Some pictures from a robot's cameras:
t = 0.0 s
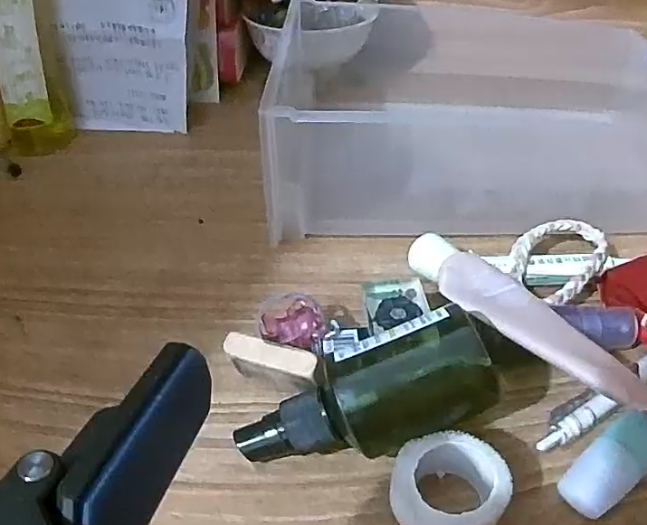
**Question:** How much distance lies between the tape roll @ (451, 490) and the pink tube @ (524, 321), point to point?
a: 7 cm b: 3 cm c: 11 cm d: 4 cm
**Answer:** a: 7 cm

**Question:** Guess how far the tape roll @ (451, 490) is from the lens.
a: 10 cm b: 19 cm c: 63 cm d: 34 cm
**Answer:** b: 19 cm

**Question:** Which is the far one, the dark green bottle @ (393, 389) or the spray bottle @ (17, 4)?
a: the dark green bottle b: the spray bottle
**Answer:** b: the spray bottle

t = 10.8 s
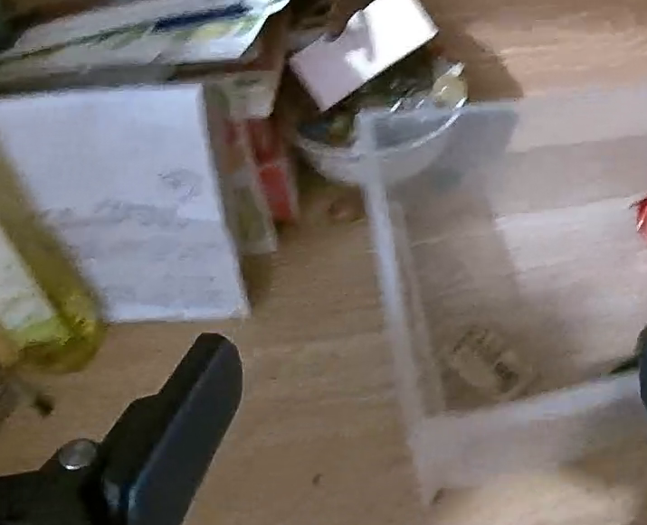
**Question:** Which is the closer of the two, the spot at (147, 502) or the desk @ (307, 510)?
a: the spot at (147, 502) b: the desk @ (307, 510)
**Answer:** a: the spot at (147, 502)

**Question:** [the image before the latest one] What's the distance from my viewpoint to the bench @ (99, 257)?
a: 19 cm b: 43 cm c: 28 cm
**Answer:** c: 28 cm

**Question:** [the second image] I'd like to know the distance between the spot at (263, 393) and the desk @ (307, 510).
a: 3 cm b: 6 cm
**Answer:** b: 6 cm

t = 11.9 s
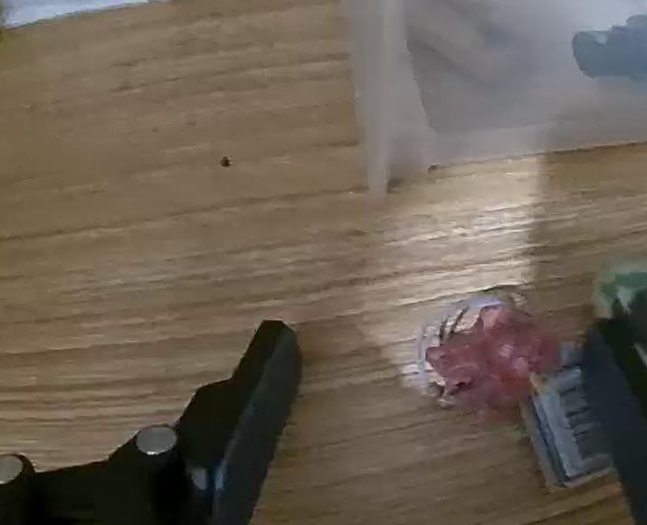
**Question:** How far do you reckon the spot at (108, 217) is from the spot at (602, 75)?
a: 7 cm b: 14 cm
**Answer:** b: 14 cm

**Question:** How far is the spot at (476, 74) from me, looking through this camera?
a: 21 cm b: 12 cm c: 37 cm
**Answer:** b: 12 cm

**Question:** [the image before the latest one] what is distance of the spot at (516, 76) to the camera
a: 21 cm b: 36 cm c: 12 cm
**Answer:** b: 36 cm

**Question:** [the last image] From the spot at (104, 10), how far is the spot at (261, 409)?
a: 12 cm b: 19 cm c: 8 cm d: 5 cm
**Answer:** b: 19 cm

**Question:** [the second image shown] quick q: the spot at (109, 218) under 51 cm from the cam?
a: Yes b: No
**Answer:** a: Yes

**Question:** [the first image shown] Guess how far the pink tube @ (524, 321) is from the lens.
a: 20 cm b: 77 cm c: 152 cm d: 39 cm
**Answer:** a: 20 cm

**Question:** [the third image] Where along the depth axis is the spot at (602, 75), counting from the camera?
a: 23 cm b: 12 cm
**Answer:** b: 12 cm

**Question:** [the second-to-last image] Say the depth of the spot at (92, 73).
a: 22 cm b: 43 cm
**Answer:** a: 22 cm

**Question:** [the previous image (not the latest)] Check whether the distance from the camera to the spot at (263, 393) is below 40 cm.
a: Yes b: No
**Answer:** a: Yes

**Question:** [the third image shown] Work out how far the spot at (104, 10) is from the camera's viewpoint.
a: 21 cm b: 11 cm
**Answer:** a: 21 cm

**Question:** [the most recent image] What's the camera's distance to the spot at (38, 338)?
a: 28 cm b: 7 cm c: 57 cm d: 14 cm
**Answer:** d: 14 cm

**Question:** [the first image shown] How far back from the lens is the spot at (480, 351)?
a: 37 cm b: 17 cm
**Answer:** b: 17 cm

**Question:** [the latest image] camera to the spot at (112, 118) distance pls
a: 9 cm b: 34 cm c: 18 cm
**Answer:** c: 18 cm

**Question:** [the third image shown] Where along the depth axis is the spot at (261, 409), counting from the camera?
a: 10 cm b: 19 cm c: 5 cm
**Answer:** a: 10 cm

